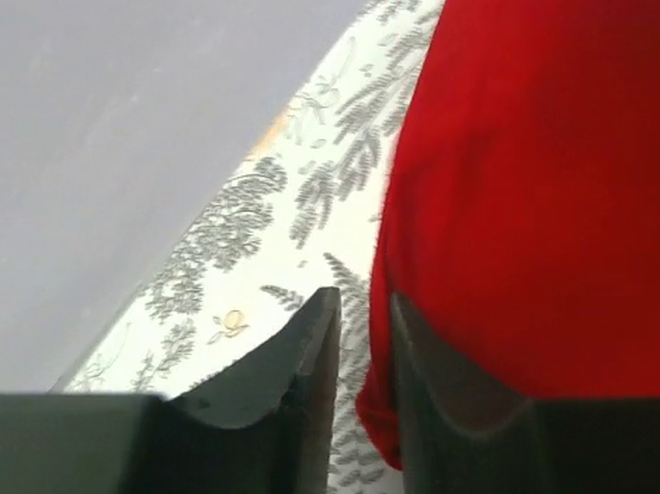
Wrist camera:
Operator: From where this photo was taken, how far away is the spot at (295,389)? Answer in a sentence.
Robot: The z-distance from the camera to the spot at (295,389) is 3.3 in.
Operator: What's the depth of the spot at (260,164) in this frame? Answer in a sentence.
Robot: From the look of it, the spot at (260,164) is 8.8 in from the camera.
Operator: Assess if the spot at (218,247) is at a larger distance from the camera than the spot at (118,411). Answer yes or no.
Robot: Yes.
